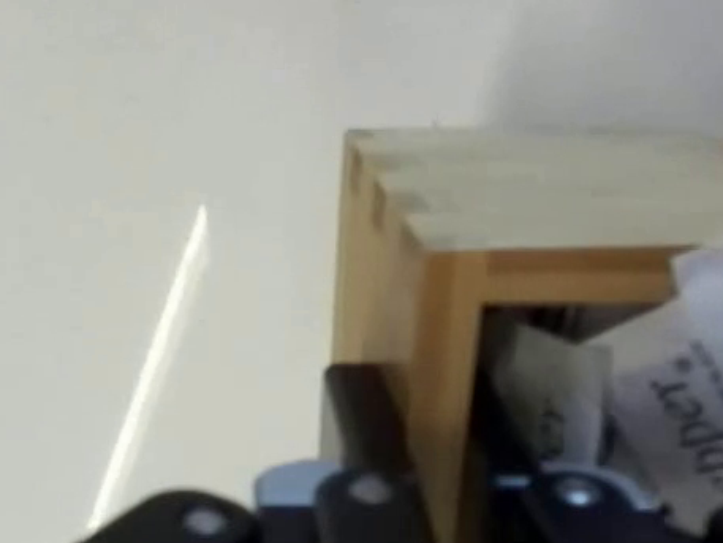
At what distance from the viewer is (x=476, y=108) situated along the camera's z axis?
261 millimetres

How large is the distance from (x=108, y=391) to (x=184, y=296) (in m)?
0.030

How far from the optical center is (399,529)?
12.2 centimetres

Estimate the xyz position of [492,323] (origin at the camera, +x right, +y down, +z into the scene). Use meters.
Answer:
(0.017, 0.007, 0.157)

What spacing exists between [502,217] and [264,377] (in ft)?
0.424

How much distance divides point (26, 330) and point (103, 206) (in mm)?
35

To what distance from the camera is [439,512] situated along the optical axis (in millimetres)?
147

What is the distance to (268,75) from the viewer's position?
25.1 cm

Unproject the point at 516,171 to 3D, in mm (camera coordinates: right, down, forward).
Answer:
(22, -15, 178)

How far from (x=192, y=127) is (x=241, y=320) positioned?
4.7 cm

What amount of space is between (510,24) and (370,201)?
0.304 feet

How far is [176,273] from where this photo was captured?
262mm

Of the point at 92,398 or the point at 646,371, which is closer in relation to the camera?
the point at 646,371

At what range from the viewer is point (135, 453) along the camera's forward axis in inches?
10.78

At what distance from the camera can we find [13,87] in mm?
243

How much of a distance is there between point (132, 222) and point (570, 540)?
15.8cm

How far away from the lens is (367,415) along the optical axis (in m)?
0.151

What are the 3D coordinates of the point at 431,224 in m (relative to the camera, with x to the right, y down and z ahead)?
(0.008, -0.006, 0.152)

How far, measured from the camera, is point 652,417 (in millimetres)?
147

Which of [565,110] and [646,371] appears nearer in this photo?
[646,371]
